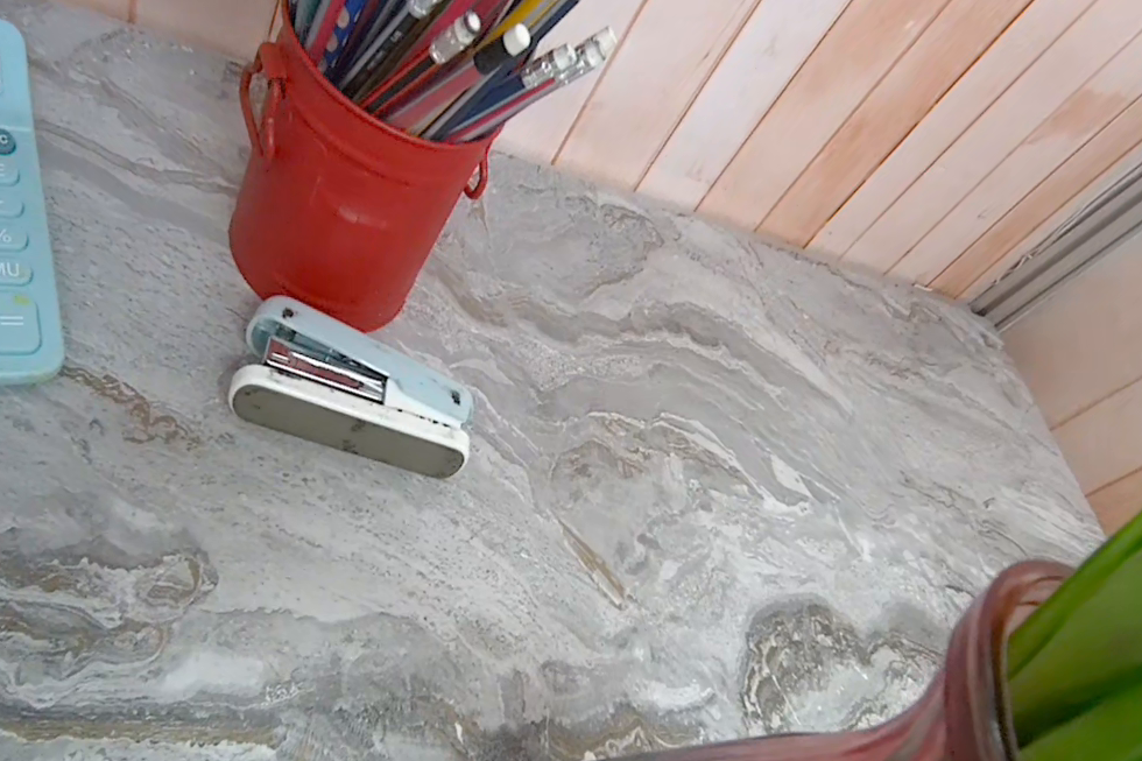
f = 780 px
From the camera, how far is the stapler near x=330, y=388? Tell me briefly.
About 325 millimeters from the camera.
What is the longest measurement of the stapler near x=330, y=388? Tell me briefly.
Approximately 92 millimeters.
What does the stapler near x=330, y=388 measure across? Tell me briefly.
47 millimeters or so.
